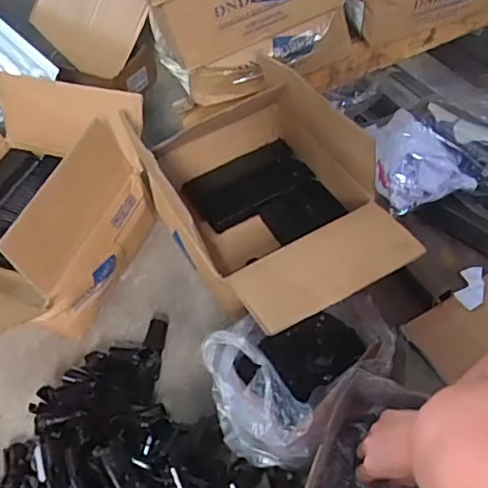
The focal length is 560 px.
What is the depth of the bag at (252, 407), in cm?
77.7
